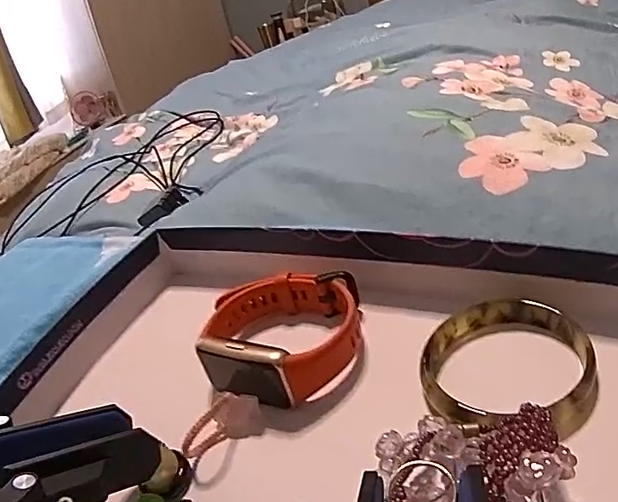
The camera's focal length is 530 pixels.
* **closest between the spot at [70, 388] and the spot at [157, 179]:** The spot at [70, 388]
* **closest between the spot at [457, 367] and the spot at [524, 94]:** The spot at [457, 367]
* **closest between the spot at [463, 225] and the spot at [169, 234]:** The spot at [169, 234]
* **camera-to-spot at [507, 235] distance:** 37 centimeters
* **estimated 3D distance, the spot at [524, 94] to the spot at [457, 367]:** 48 centimeters
